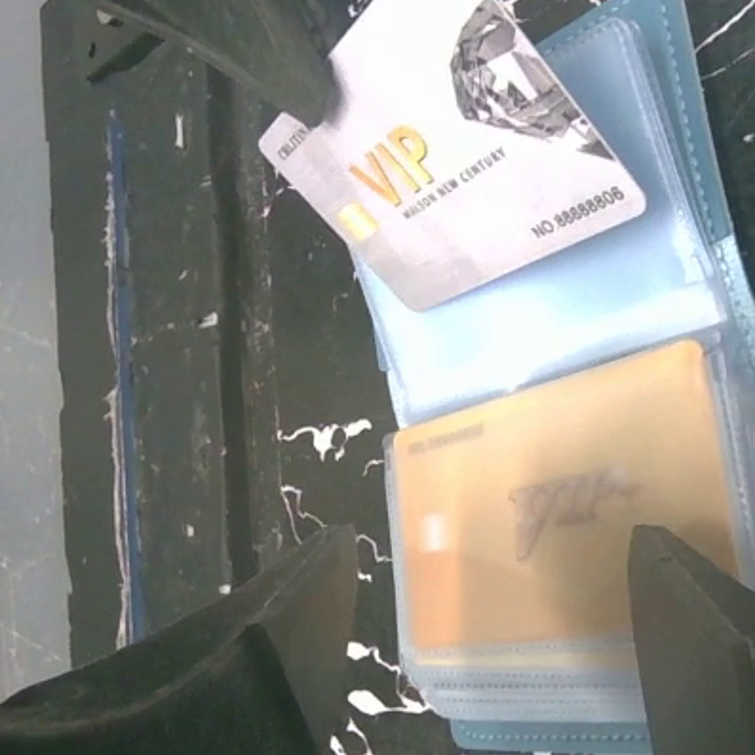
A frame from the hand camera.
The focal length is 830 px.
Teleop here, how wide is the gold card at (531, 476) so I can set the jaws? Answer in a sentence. The real-world width of the gold card at (531, 476) is close to 5.5 cm.
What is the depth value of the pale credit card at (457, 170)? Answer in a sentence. From the lens, the pale credit card at (457, 170) is about 15.6 cm away.
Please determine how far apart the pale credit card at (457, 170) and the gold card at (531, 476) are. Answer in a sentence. The straight-line distance between the pale credit card at (457, 170) and the gold card at (531, 476) is 6.5 cm.
